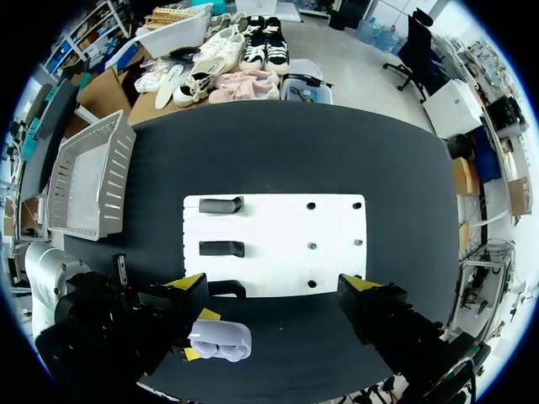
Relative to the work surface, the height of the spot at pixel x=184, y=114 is 0.0 centimeters.
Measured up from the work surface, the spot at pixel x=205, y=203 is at 3.5 centimeters.
